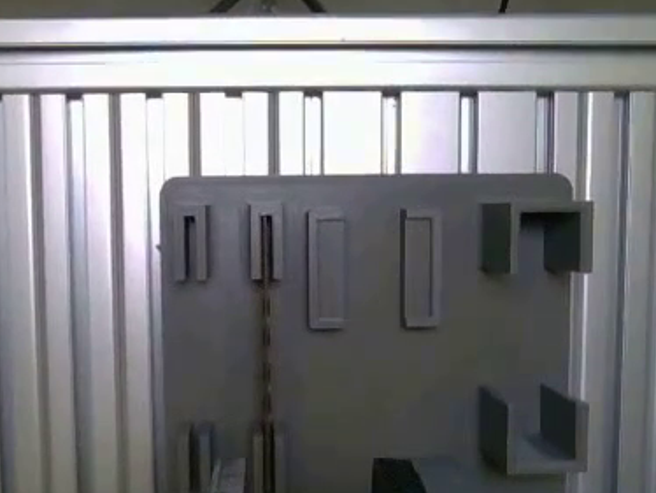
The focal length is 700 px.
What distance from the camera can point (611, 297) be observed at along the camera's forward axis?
0.376m

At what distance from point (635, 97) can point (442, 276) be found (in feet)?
0.446

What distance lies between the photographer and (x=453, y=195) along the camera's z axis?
35.4 cm

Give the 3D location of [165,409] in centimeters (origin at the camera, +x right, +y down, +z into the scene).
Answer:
(-8.2, 8.2, 34.1)

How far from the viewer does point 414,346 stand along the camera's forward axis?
1.165 ft

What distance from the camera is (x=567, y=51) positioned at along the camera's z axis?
369mm

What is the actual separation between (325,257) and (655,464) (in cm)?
21.0

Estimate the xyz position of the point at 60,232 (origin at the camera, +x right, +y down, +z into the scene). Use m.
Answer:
(-0.135, -0.007, 0.337)

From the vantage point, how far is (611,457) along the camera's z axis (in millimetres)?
379

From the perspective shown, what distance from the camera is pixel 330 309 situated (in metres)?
0.343

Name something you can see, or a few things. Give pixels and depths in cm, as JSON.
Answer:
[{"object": "matte grey fixture plate", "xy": [427, 365], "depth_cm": 35.7}, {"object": "ribbed aluminium table", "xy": [6, 281], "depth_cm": 33.6}]

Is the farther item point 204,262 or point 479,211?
point 479,211

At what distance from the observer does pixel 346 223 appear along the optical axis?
34.6 centimetres

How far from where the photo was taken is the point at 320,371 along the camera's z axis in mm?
349

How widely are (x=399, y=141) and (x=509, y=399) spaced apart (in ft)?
0.469

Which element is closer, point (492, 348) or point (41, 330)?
point (41, 330)
